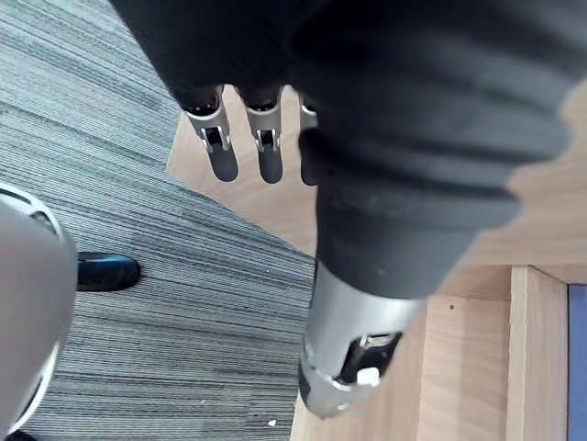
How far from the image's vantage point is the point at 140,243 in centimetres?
55.2

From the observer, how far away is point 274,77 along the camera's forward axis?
2.50 inches

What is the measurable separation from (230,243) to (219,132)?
0.522m

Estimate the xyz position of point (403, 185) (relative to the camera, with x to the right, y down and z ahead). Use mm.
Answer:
(16, -7, 44)

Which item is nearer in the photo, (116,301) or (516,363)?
(516,363)

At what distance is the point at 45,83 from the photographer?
0.507 meters

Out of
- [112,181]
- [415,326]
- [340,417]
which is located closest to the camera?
[112,181]

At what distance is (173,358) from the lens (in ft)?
1.819

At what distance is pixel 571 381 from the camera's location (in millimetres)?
374

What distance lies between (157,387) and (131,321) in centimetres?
13.6

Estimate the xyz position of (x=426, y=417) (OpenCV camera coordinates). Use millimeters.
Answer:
(329, 501, 744)

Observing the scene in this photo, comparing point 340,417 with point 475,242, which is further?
point 340,417

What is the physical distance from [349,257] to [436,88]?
0.105 ft

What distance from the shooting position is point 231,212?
0.651 meters

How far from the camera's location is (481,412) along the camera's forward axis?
0.641 metres

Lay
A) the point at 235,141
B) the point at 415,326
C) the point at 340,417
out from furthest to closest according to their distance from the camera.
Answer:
the point at 415,326, the point at 340,417, the point at 235,141

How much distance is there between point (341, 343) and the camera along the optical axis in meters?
0.080

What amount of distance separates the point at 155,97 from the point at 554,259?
73.1 cm

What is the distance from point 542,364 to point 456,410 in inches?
17.66

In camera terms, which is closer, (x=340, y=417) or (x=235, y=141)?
(x=235, y=141)

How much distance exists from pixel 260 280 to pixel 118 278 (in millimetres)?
285

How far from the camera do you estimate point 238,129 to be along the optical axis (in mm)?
307

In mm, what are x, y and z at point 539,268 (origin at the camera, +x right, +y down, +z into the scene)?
(291, 49, 343)
